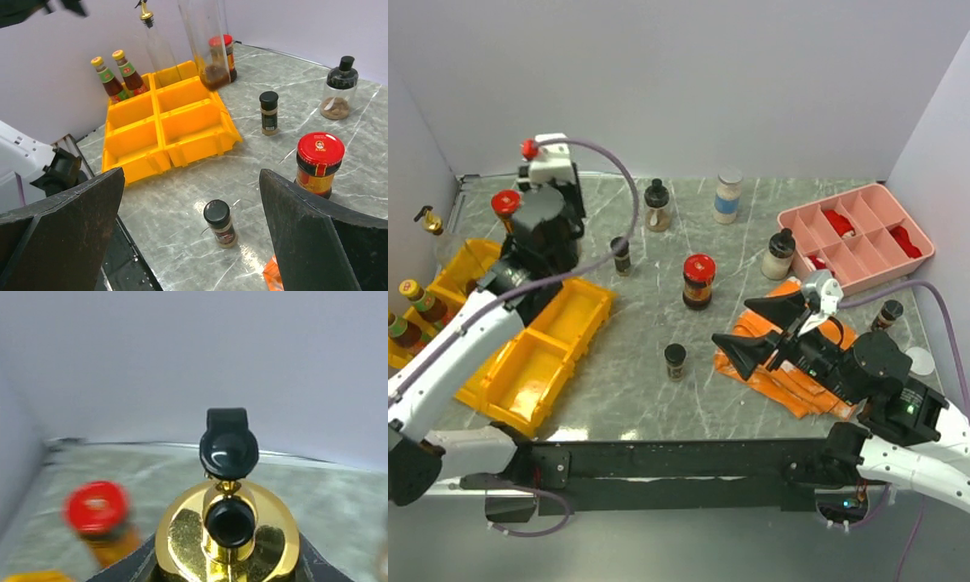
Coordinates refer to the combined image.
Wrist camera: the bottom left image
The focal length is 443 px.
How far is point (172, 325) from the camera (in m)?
0.544
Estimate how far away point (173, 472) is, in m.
0.668
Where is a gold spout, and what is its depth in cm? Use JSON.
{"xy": [226, 542], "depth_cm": 10.8}
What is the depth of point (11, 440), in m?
0.649
